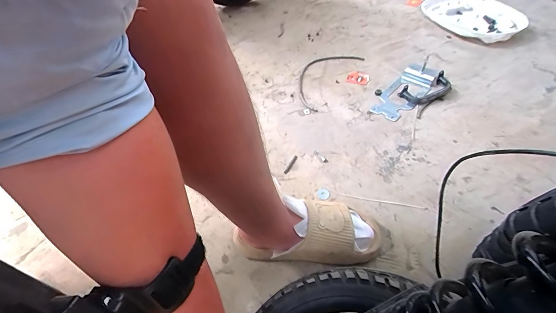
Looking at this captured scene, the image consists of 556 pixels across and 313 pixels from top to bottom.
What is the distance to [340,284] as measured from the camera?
0.372 m

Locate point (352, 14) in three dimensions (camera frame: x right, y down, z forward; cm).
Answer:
(31.1, -59.5, 122.6)

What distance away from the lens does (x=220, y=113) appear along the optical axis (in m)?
0.308

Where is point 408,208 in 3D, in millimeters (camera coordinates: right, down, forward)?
(280, 111, 628)

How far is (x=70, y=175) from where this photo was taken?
0.173 m

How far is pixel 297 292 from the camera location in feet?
1.284

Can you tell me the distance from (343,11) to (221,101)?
3.735 ft

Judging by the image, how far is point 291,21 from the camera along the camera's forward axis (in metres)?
1.245

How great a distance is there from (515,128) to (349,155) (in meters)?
0.439

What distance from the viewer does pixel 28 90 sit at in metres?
0.148

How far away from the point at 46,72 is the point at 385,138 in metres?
0.745

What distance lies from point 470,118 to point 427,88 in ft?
0.500

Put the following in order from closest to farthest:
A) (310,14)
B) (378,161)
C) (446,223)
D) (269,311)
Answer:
(269,311), (446,223), (378,161), (310,14)

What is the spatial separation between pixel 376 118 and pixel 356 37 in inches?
17.89

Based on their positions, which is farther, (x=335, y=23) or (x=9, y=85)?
(x=335, y=23)

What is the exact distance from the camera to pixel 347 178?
0.698 m

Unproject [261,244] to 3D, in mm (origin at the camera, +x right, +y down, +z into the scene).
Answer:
(-31, 162, 539)

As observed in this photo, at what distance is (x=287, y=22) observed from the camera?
1233 millimetres

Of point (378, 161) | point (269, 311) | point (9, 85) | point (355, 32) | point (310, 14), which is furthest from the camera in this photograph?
point (310, 14)

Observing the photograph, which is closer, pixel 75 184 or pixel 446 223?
pixel 75 184

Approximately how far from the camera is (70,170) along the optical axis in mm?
172

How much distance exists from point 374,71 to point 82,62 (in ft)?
3.089

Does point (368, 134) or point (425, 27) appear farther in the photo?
point (425, 27)
